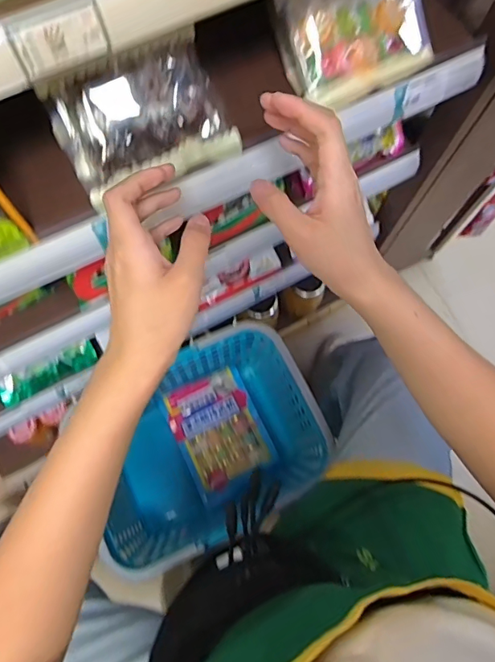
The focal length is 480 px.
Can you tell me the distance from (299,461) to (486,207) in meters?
0.53

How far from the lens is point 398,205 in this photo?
886 mm

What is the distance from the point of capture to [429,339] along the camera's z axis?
36.9 cm

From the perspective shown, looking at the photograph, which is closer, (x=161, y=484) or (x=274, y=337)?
(x=274, y=337)

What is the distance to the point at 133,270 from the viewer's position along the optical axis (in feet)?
1.00

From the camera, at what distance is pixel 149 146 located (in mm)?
430

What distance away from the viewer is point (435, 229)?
4.089 feet

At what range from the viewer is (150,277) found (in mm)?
306

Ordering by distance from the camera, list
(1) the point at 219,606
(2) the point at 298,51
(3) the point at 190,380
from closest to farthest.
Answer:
(2) the point at 298,51 → (1) the point at 219,606 → (3) the point at 190,380

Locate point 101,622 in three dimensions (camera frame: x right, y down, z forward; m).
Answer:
(-0.185, 0.365, 0.622)

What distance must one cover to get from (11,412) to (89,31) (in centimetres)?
65.7

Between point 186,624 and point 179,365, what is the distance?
1.324ft

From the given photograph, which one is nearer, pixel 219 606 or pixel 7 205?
pixel 7 205

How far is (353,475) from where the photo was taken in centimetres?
64.6

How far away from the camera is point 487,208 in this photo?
734mm

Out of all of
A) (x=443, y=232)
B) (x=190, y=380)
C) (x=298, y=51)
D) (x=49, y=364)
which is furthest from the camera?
(x=443, y=232)

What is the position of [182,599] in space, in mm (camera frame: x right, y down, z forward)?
(-68, 279, 517)

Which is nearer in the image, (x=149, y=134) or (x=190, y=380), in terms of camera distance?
(x=149, y=134)

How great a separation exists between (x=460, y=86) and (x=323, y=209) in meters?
0.35

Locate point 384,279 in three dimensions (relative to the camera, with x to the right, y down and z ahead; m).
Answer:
(0.102, -0.039, 0.358)

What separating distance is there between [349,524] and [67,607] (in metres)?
0.38

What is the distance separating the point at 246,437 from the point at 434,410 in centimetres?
56.6

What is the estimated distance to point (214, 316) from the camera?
2.810ft
